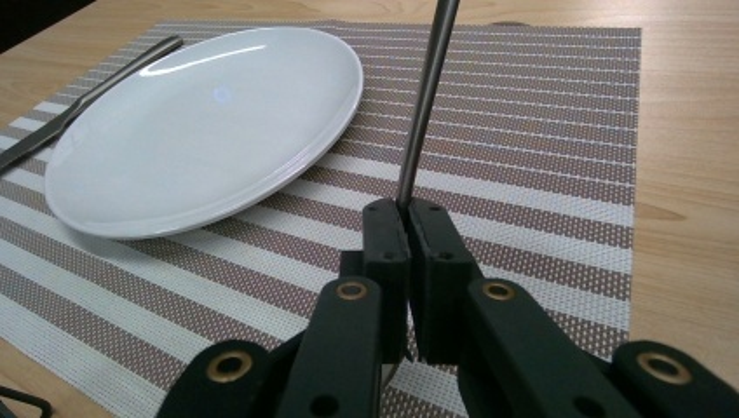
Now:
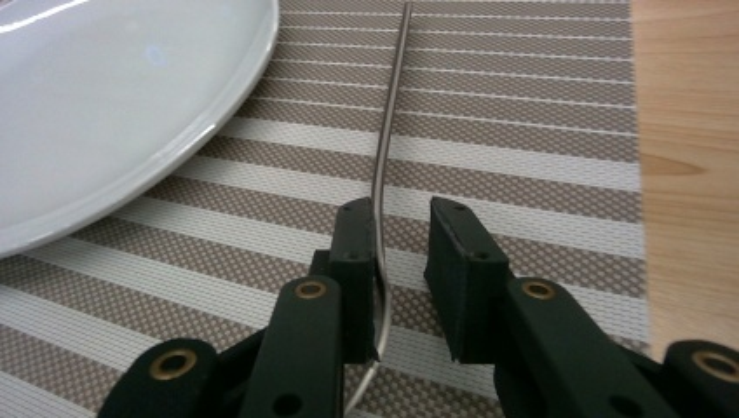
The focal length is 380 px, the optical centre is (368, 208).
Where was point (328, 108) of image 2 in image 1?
[396, 151]
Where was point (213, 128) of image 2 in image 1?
[312, 159]
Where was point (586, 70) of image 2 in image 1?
[600, 137]
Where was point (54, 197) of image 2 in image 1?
[192, 199]
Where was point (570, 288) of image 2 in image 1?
[572, 292]
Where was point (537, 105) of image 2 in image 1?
[559, 160]
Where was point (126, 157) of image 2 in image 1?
[244, 175]
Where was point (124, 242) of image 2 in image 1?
[241, 236]
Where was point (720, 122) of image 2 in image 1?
[702, 183]
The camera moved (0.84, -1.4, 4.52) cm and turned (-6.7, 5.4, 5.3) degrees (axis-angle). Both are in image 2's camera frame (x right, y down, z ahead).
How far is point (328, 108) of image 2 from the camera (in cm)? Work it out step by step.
Match in image 1: (396, 151)
Lens distortion: small
Without the rotation = (396, 151) rotated by (6.7, -5.4, -5.3) degrees = (353, 104)
Parallax in x = 353 − 328 = 25 px
Pixels from centre = 353 − 368 = -15 px
Depth = (focal length × move right − pixels from centre × move ahead) / parallax = (380 × 0.84 − (-15) × 4.52) / 25 = (319.2 − (-67.8)) / 25 = 387 / 25 = 15.5 cm
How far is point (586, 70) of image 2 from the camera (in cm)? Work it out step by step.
Match in image 1: (600, 137)
Lens distortion: small
Without the rotation = (600, 137) rotated by (6.7, -5.4, -5.3) degrees = (550, 75)
Parallax in x = 550 − 586 = -36 px
Pixels from centre = 550 − 368 = 182 px
Depth = (focal length × move right − pixels from centre × move ahead) / parallax = (380 × 0.84 − 182 × 4.52) / (-36) = (319.2 − 822.64) / (-36) = -503.44 / (-36) = 14.0 cm
